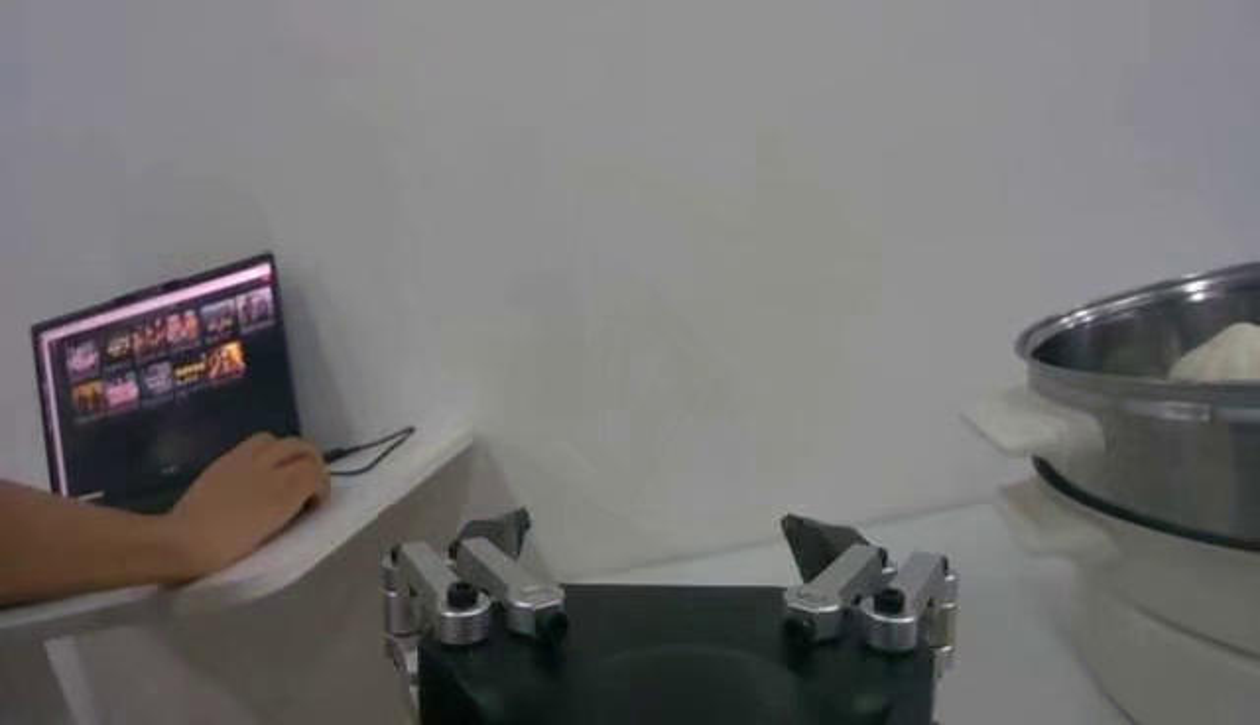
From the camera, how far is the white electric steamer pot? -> 302 millimetres
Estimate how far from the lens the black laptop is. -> 756 millimetres
